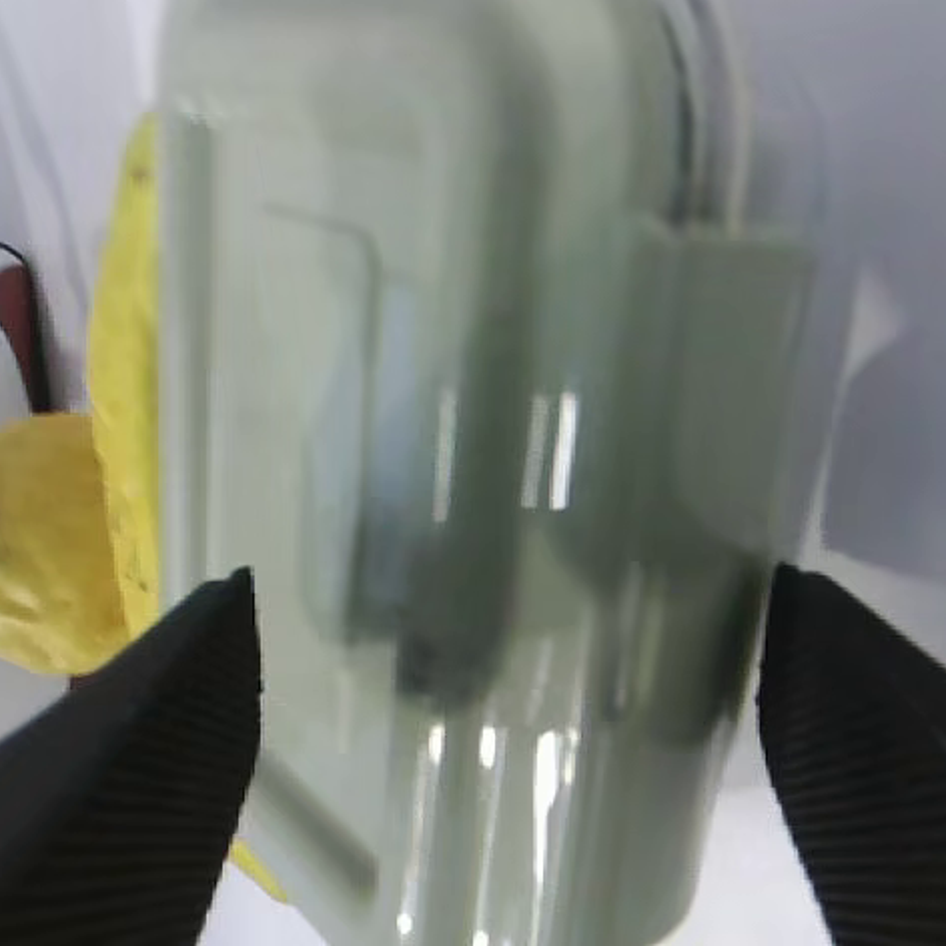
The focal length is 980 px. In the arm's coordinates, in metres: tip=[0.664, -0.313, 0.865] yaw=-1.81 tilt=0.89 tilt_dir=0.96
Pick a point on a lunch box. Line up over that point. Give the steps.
Lunch box: at (469, 486)
Where the gripper would land: (505, 634)
Offset right in the image ≈ 0.008 m (as if seen from straight overhead; perspective puts the point's pixel left of the landing spot)
Offset up in the image ≈ 0.022 m
Image right, in the arm's axes = (cos(yaw), sin(yaw)) = (cos(-1.81), sin(-1.81)) = (-0.237, -0.972)
Image up, in the arm's axes = (-sin(yaw), cos(yaw)) = (0.972, -0.237)
Move = offset right × image right + offset up × image up = 0.008 × (-0.237, -0.972) + 0.022 × (0.972, -0.237) = (0.019, -0.013) m
Goal = tip + move = (0.664, -0.313) + (0.019, -0.013) = (0.683, -0.326) m
Distance to move = √(0.019² + (-0.013)²) = 0.023 m
Lined up already (within 0.02 m)? 0.023 ≥ 0.02, so no
